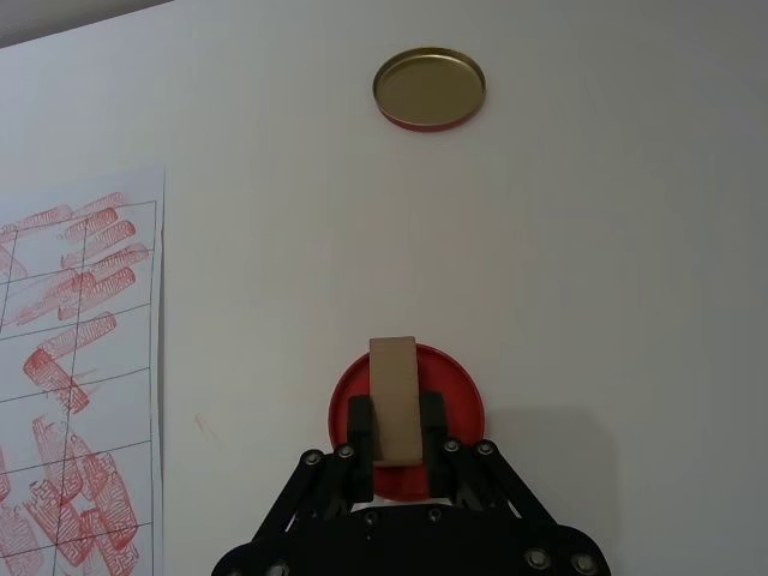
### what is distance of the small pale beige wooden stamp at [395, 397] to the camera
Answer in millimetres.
Approx. 159 mm.

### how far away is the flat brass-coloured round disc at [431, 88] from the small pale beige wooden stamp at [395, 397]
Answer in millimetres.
Approx. 200 mm.

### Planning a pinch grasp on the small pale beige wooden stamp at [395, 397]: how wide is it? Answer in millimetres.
Approx. 15 mm.

